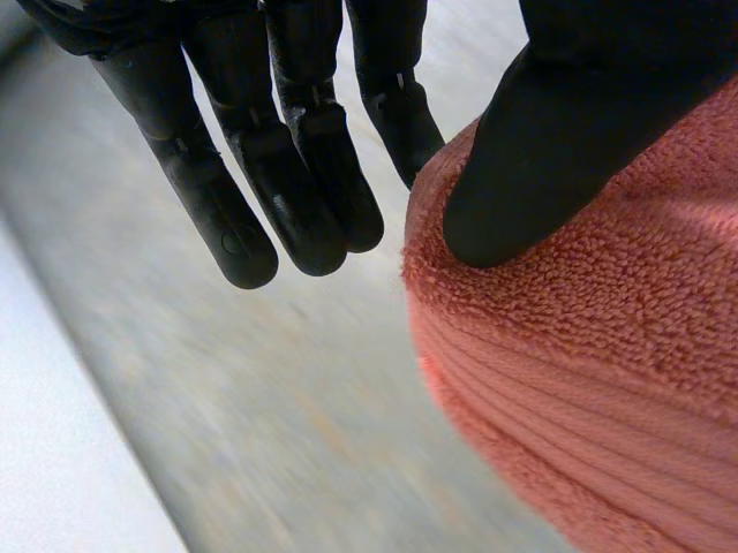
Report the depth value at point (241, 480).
Estimated at 0.555 metres.
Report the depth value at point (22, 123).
Estimated at 0.968 metres.
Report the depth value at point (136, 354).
Estimated at 0.670 metres.
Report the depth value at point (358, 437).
Estimated at 0.531 metres.
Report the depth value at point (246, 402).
Estimated at 0.589 metres.
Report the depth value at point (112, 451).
Estimated at 0.602 metres.
